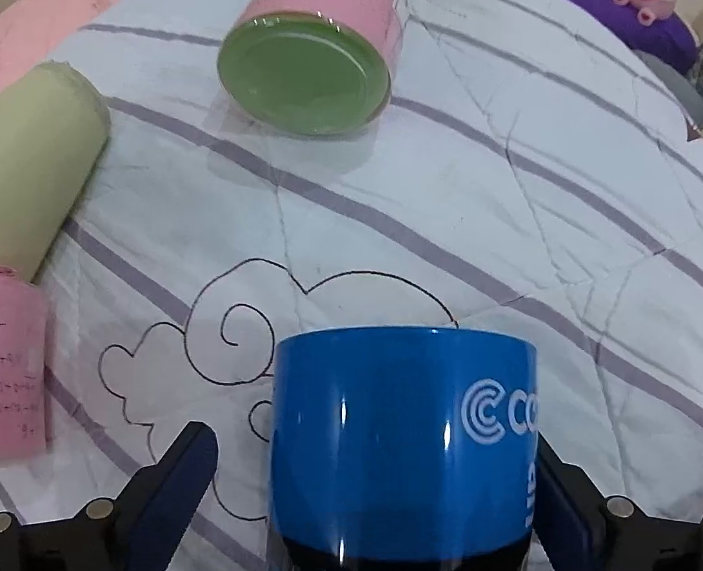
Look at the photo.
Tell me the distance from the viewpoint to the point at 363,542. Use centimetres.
About 5.8 cm.
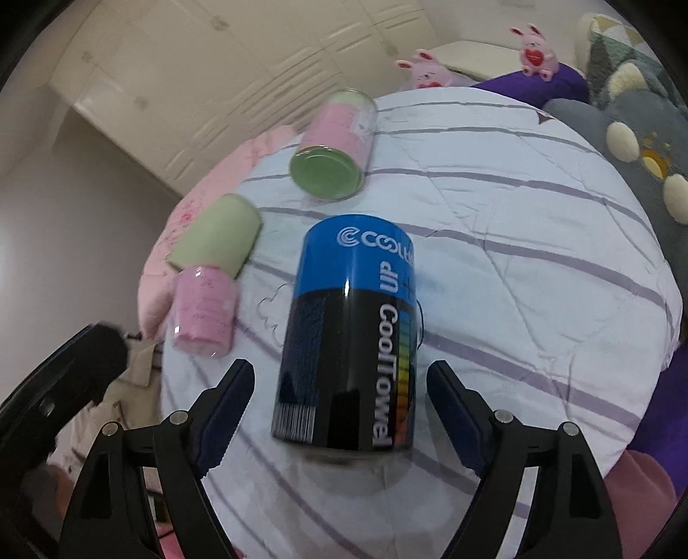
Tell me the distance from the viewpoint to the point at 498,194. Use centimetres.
About 15.1 cm.
